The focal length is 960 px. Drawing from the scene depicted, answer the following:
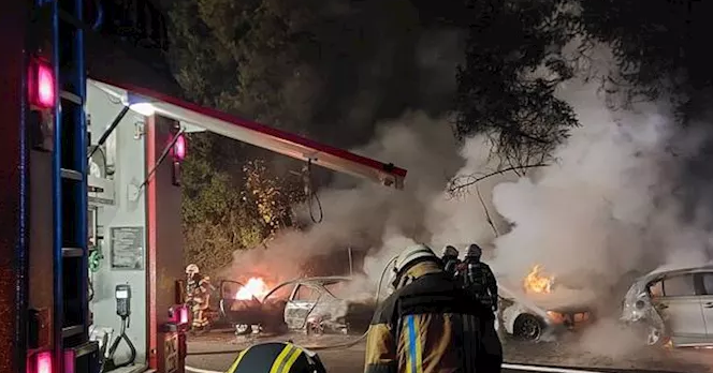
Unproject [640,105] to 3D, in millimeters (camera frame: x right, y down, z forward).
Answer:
(6518, -1865, 21862)

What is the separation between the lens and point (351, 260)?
1108 inches

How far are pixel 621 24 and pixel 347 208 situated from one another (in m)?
9.44

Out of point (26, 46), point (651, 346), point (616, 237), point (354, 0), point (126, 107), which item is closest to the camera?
point (26, 46)

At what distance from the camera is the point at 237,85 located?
2796cm

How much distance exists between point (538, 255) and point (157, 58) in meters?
16.6

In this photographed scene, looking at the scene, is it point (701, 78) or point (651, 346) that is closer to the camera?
point (651, 346)

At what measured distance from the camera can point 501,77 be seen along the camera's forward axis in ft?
77.0

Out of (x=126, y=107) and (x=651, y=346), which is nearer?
(x=126, y=107)

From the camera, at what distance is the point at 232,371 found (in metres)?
4.33

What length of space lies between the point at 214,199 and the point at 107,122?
18467 mm

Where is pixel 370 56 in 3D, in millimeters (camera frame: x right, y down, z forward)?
(437, -3773, 28169)

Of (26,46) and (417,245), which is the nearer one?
(26,46)

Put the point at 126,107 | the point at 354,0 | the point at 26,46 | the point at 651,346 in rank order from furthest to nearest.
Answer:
the point at 354,0
the point at 651,346
the point at 126,107
the point at 26,46

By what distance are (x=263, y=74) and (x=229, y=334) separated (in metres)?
10.4

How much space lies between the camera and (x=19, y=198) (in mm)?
3565

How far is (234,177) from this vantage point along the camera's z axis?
82.3 ft

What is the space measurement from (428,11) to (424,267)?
22889 millimetres

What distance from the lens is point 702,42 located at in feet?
70.8

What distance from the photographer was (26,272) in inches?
141

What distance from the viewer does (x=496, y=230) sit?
24.4 m

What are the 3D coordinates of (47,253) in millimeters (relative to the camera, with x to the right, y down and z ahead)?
(-1175, 258, 3751)

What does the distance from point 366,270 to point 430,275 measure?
18578mm
